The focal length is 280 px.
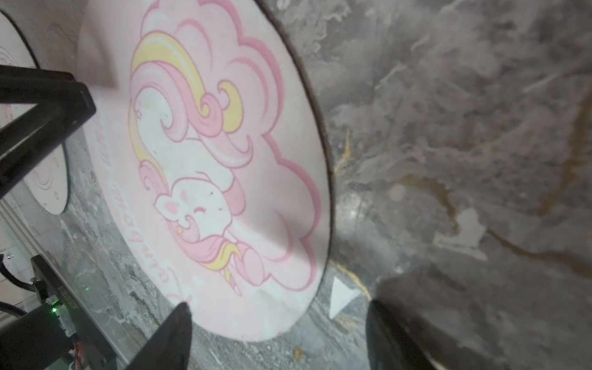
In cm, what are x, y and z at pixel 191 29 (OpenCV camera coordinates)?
(-4.1, -5.7, 10.5)

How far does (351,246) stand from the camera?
3.91 inches

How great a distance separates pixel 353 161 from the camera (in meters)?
0.088

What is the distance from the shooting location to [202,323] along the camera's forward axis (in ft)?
0.582

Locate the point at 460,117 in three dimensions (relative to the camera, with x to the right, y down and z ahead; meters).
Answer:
(0.040, -0.016, 0.069)

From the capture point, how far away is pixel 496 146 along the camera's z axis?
2.66 inches

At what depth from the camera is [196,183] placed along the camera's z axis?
13.6 centimetres

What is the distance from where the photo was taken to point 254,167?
0.366 feet

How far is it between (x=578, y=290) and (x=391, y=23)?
72 mm

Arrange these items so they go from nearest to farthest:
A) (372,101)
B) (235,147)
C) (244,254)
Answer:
(372,101), (235,147), (244,254)

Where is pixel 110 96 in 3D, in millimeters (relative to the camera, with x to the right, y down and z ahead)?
(-105, -47, 153)

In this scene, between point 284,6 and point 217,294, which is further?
point 217,294

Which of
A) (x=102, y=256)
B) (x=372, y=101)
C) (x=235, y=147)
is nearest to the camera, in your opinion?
(x=372, y=101)

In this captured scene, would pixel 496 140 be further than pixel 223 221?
No

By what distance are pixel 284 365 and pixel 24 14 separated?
276mm

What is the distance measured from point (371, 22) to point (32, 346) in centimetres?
42.6

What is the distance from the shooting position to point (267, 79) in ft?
0.310

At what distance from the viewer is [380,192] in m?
0.087

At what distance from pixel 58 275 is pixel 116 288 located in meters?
0.186

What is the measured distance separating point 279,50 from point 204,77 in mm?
38

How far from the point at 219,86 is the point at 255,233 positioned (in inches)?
2.33

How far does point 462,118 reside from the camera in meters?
0.069

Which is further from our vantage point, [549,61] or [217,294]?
[217,294]
